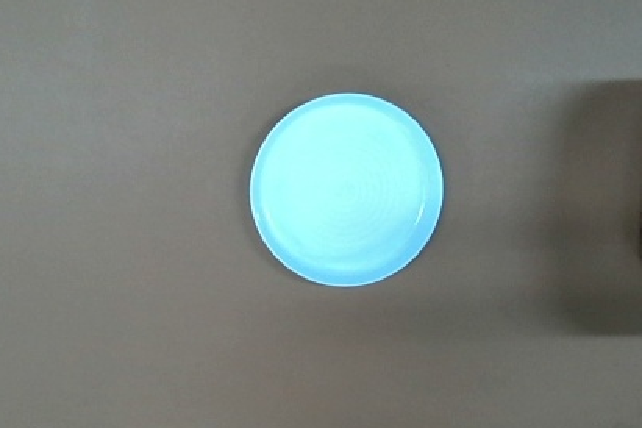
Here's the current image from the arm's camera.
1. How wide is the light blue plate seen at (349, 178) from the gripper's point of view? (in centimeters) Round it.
approximately 19 centimeters
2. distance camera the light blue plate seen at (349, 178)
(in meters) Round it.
approximately 0.60 meters
